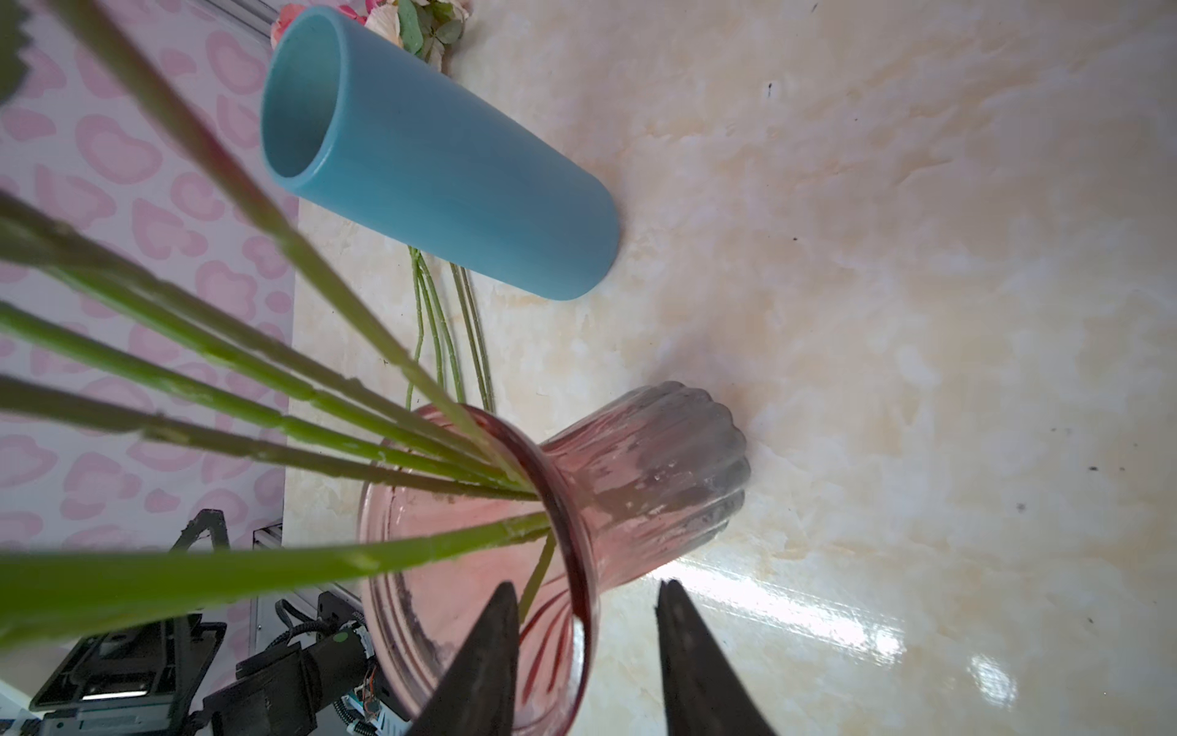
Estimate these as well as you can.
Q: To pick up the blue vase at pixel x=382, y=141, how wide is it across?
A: Around 78 mm across.
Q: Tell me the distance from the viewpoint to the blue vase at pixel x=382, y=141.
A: That's 169 mm.
